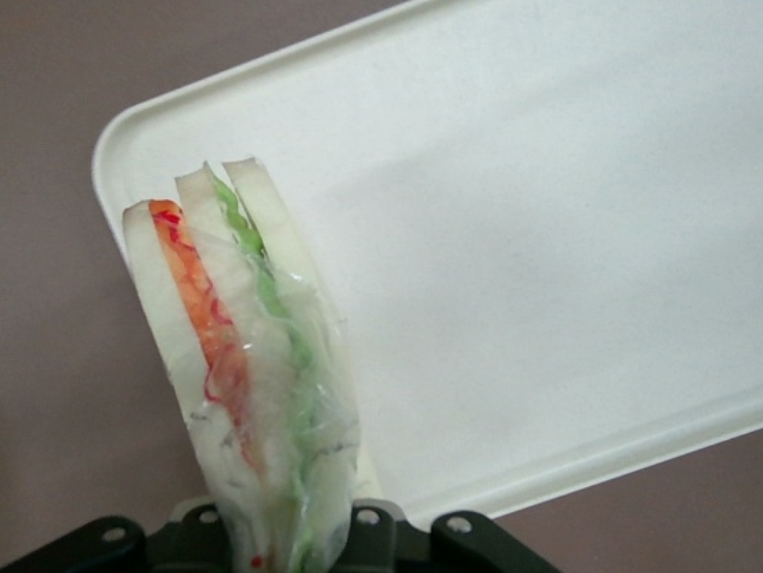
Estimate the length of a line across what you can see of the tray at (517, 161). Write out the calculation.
True size ~ 27.3 cm
Opposite edges: (405, 4), (568, 492)
Size in the image = sqrt((568 - 405)**2 + (492 - 4)**2) = 515 px
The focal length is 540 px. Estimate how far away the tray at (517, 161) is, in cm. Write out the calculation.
Depth = focal length * true size / size in the image = 540 * 27.3 / 515 = 28.6 cm
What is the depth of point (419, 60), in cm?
26.0
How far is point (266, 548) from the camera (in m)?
0.117
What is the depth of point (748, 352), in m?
0.291
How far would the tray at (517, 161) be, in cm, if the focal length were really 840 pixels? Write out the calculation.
Depth = focal length * true size / size in the image = 840 * 27.3 / 515 = 44.5 cm
